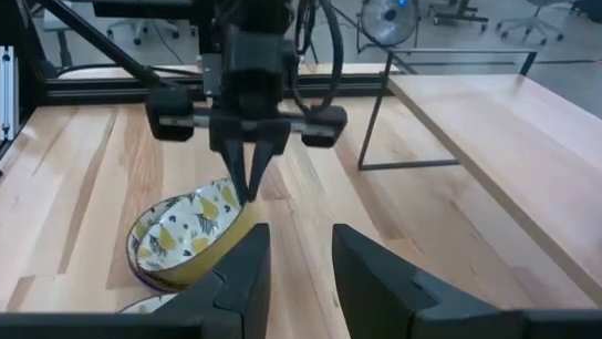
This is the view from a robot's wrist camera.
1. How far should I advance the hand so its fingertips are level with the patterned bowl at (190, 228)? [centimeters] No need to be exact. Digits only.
25
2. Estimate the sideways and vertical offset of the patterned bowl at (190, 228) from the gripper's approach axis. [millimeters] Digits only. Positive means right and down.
[-95, 140]
